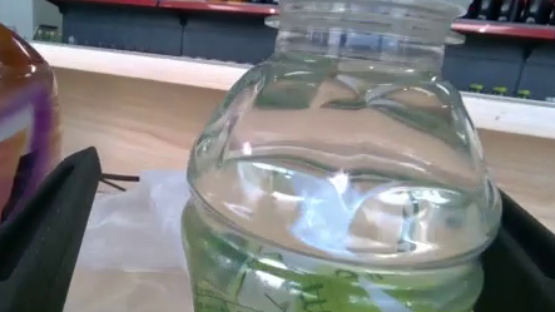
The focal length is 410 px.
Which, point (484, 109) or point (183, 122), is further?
point (183, 122)

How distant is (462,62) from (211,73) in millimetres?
1672

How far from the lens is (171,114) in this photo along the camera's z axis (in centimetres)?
44.1

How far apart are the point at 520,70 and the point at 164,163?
5.489 feet

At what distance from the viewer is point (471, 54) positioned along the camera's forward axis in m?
1.738

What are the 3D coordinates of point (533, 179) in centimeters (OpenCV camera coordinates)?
(21.5, 2.1, 36.9)

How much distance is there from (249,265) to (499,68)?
1.897 m

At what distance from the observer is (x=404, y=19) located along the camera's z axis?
0.256 feet

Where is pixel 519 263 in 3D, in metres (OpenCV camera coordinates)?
(0.048, 0.022, 0.086)

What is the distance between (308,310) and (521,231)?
0.172 feet

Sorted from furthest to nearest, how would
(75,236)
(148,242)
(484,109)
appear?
(484,109) > (148,242) > (75,236)

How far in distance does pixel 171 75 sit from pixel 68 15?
1983 millimetres

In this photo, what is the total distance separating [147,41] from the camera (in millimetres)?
1929

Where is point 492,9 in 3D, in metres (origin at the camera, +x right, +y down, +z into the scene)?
(0.764, -0.522, 1.576)

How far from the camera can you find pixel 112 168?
485 mm

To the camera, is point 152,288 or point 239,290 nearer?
point 239,290

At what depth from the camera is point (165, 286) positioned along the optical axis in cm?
25.1

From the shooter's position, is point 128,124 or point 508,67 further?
point 508,67

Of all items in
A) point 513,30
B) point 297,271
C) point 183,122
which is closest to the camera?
point 297,271

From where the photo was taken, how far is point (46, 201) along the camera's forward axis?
0.091 meters

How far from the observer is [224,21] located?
72.68 inches

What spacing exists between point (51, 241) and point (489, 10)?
1.778m

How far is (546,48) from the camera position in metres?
1.655
